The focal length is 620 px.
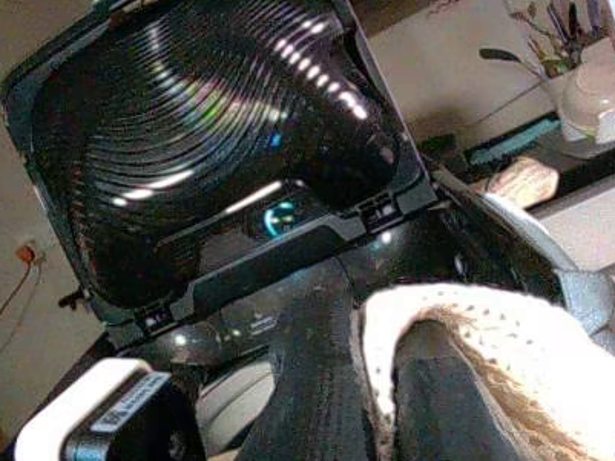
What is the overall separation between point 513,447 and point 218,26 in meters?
0.743

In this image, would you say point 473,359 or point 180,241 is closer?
point 473,359

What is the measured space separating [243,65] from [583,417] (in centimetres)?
70.3

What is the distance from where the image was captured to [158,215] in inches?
31.31

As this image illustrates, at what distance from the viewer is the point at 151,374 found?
0.177m

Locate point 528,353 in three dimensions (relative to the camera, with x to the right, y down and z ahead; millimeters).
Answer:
(34, 19, 92)

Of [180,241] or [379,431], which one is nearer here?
[379,431]

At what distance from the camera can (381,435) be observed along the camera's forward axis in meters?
0.071

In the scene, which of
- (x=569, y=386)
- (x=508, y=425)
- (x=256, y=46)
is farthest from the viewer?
(x=256, y=46)

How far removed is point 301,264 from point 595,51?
3.136 ft

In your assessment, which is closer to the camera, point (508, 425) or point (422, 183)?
point (508, 425)

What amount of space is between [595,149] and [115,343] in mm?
793

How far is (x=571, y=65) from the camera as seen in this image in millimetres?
1403

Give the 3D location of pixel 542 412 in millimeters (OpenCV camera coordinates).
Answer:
(35, 27, 90)

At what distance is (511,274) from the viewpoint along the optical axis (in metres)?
0.504

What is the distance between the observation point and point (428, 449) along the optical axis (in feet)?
0.211

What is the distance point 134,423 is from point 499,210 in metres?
0.598

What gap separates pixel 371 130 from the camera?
2.450ft

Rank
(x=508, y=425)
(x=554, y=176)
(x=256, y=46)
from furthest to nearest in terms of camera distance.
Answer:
(x=554, y=176), (x=256, y=46), (x=508, y=425)

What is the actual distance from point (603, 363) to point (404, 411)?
0.044m

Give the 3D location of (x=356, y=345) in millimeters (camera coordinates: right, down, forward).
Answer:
(6, 15, 79)

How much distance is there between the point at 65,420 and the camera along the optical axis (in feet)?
0.508

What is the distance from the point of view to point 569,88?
1176 mm
